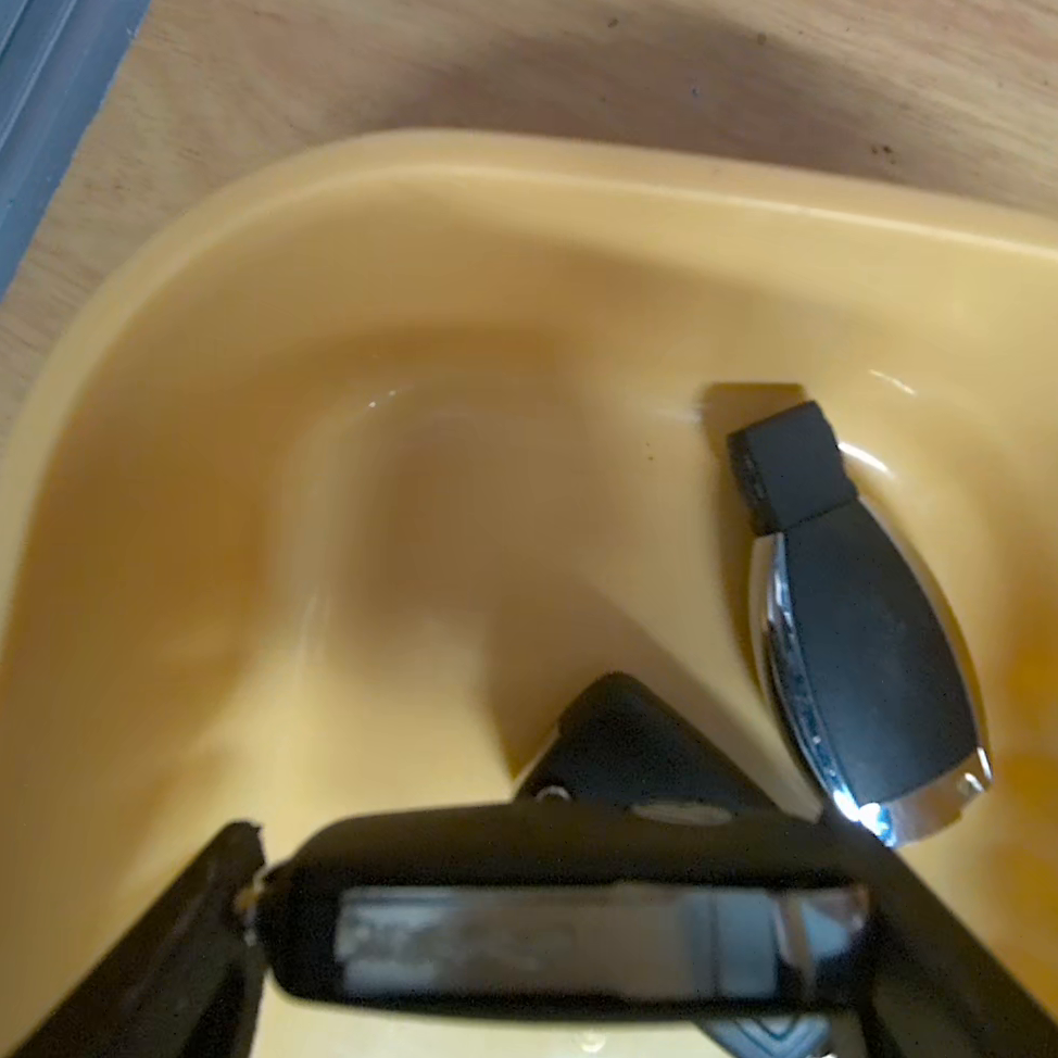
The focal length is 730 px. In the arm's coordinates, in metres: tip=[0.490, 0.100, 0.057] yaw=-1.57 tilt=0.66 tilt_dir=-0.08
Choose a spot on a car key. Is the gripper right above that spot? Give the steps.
Car key: pixel (541, 943)
Where the gripper would land: (528, 853)
Offset right in the picture ≈ -0.001 m
Offset up in the picture ≈ 0.003 m
Picture right, in the arm's axes = (cos(yaw), sin(yaw)) = (cos(-1.57), sin(-1.57)) = (0.001, -1.000)
Picture up, in the arm's axes = (-sin(yaw), cos(yaw)) = (1.000, 0.001)
Move = offset right × picture right + offset up × picture up = -0.001 × (0.001, -1.000) + 0.003 × (1.000, 0.001) = (0.003, 0.001) m
Goal = tip + move = (0.490, 0.100) + (0.003, 0.001) = (0.493, 0.101) m
Length of the move = √(0.003² + 0.001²) = 0.003 m
Lined up (within 0.02 m)? 0.003 < 0.02, so yes
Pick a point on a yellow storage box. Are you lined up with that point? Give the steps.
Yellow storage box: pixel (588, 165)
Where the gripper would land: (528, 853)
Offset right in the picture ≈ 0.007 m
Offset up in the picture ≈ 0.084 m
Picture right, in the arm's axes = (cos(yaw), sin(yaw)) = (cos(-1.57), sin(-1.57)) = (0.001, -1.000)
Picture up, in the arm's axes = (-sin(yaw), cos(yaw)) = (1.000, 0.001)
Move = offset right × picture right + offset up × picture up = 0.007 × (0.001, -1.000) + 0.084 × (1.000, 0.001) = (0.084, -0.007) m
Goal = tip + move = (0.490, 0.100) + (0.084, -0.007) = (0.574, 0.093) m
Length of the move = √(0.084² + (-0.007)²) = 0.084 m
Lined up (within 0.02 m)? 0.084 ≥ 0.02, so no
